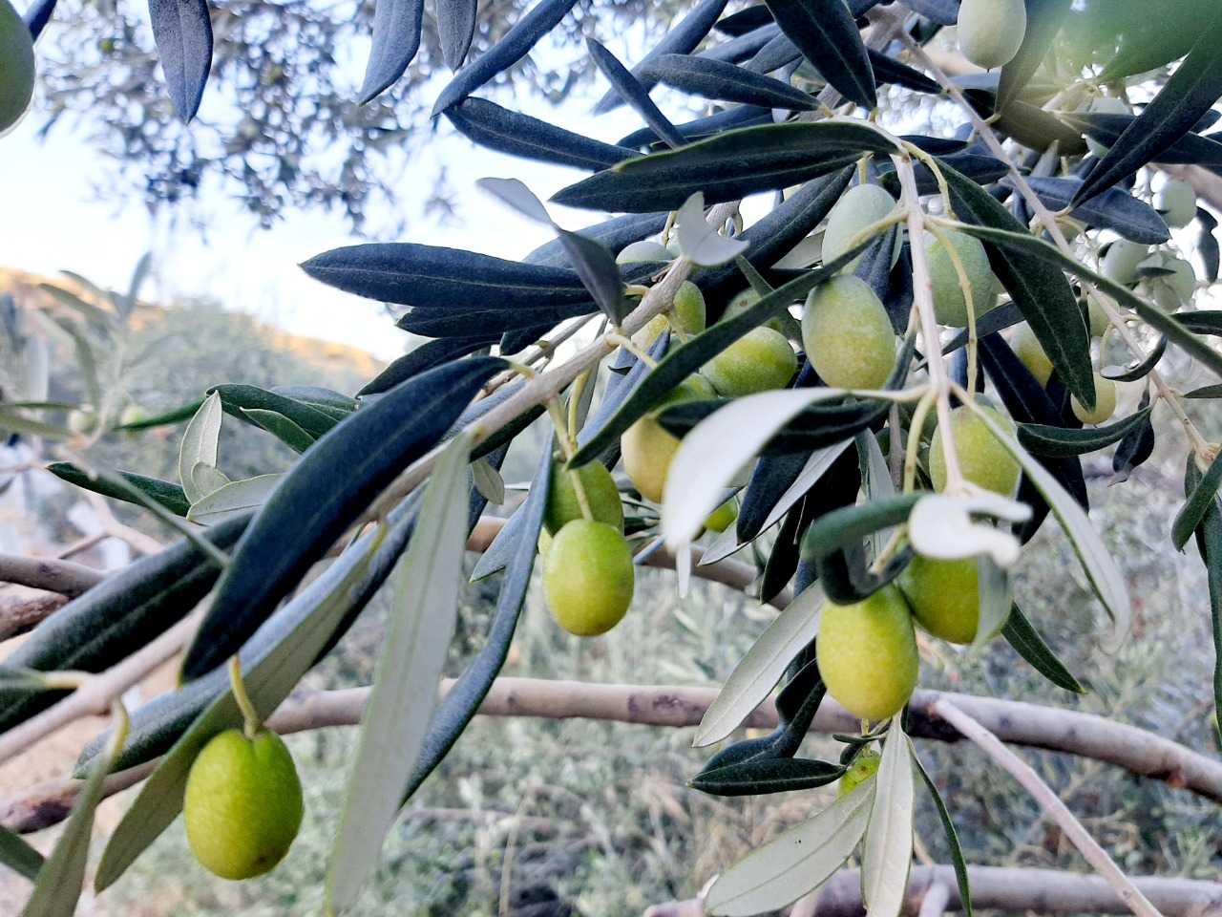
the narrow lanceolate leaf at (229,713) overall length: 68 millimetres
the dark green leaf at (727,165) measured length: 61 millimetres
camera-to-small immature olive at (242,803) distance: 145 millimetres
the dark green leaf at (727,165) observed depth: 190 millimetres
